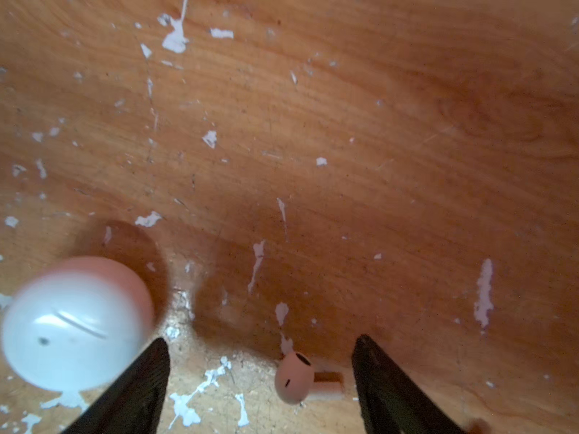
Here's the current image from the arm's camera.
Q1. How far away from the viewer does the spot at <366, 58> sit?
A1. 10.9 cm

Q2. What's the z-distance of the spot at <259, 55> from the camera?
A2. 10.5 cm

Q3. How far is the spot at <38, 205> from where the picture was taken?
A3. 9.9 cm

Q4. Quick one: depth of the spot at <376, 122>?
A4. 11.1 cm

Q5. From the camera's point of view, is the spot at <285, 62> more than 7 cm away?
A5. yep

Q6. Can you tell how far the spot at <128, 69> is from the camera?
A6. 10.0 cm

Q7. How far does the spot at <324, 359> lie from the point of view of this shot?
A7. 11.6 cm

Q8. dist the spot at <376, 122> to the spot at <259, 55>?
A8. 5.9 cm

